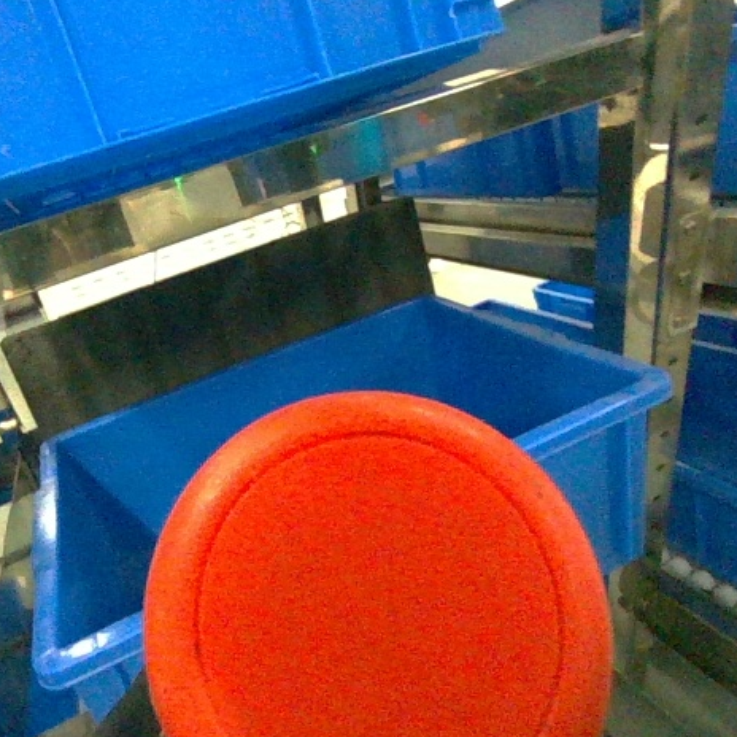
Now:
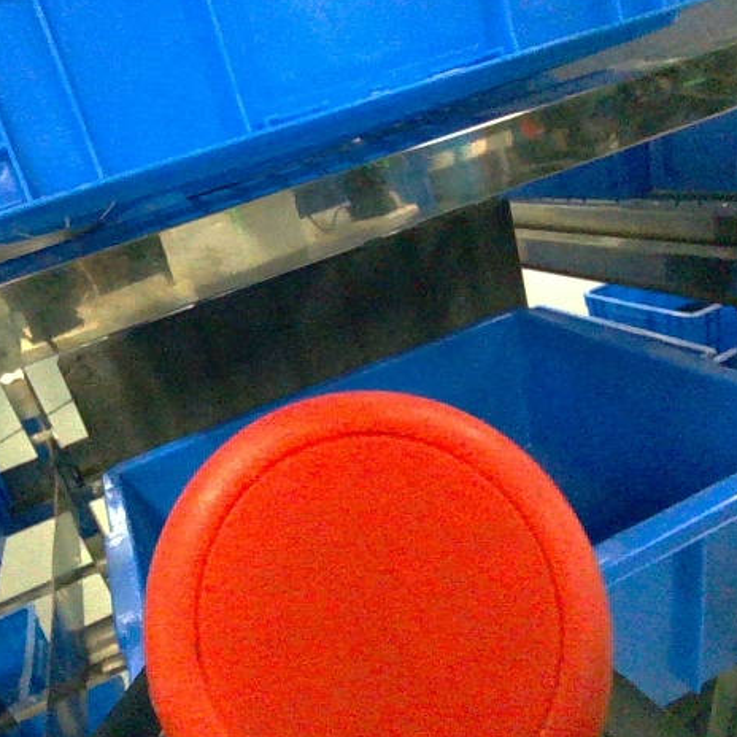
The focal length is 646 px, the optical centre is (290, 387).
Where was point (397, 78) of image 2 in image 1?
[233, 98]
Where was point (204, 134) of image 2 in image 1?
[70, 144]
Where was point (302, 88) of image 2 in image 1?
[151, 107]
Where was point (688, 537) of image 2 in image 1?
hidden
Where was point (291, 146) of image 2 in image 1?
[151, 153]
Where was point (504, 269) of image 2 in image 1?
[411, 260]
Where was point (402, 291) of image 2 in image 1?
[316, 280]
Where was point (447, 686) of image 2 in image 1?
on the gripper
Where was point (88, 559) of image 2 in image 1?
hidden
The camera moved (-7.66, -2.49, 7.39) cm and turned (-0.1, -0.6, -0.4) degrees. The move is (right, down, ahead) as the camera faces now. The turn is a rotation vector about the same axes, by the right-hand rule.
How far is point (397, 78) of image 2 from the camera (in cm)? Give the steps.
Same point in image 1: (233, 98)
Lens distortion: small
With the camera's turn undone = (233, 98) rotated by (0.1, 0.6, 0.4) degrees = (242, 97)
Disparity in x = 242 - 397 = -155 px
Pixels from centre = 242 - 290 = -48 px
Depth = (focal length · move right - pixels from centre · move ahead) / disparity = (646 · (-7.66) - (-48) · 7.39) / (-155) = (-4948.36 - (-354.72)) / (-155) = -4593.64 / (-155) = 29.6 cm
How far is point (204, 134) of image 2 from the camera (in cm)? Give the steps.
Same point in image 1: (70, 144)
Lens distortion: small
With the camera's turn undone = (70, 144) rotated by (0.1, 0.6, 0.4) degrees = (79, 142)
Disparity in x = 79 - 204 = -125 px
Pixels from centre = 79 - 290 = -211 px
Depth = (focal length · move right - pixels from centre · move ahead) / disparity = (646 · (-7.66) - (-211) · 7.39) / (-125) = (-4948.36 - (-1559.29)) / (-125) = -3389.07 / (-125) = 27.1 cm
